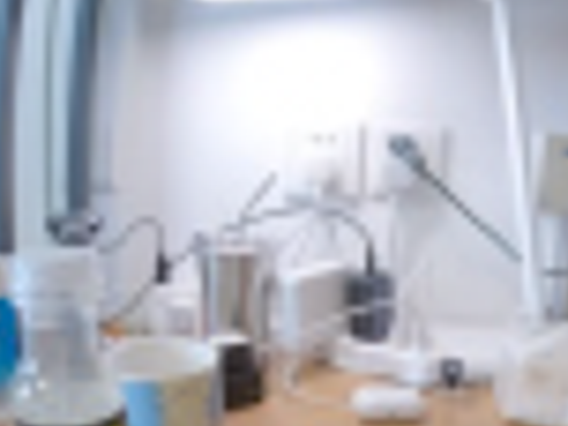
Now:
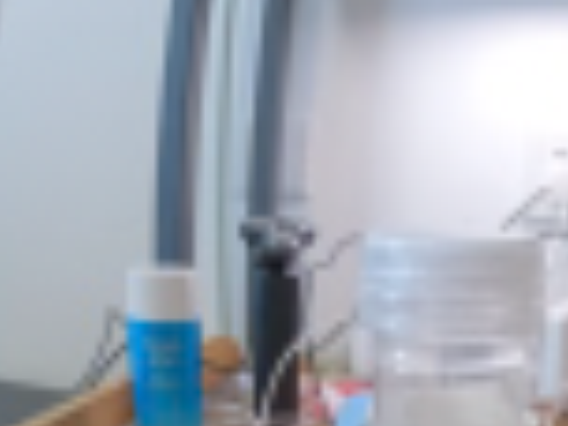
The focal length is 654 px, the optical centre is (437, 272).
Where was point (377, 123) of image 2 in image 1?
[167, 121]
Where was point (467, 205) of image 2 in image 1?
[240, 187]
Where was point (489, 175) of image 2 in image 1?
[257, 161]
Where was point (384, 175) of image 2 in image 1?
[174, 165]
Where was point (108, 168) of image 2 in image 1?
out of view
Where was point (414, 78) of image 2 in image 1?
[196, 82]
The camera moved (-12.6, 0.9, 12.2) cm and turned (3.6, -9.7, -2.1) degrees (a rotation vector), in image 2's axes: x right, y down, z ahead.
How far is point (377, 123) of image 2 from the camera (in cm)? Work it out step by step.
Match in image 1: (167, 121)
Lens distortion: too large to triangulate
Depth by eye ≈ 63.5 cm
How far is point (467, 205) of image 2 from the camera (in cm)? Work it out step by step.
Match in image 1: (240, 187)
Lens distortion: too large to triangulate
Depth by eye ≈ 63.4 cm
